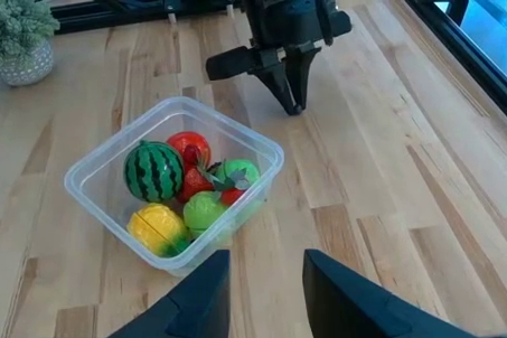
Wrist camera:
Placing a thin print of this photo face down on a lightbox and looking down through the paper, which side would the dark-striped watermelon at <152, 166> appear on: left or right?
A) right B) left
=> A)
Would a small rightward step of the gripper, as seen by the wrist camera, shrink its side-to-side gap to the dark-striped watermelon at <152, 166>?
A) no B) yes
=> A)
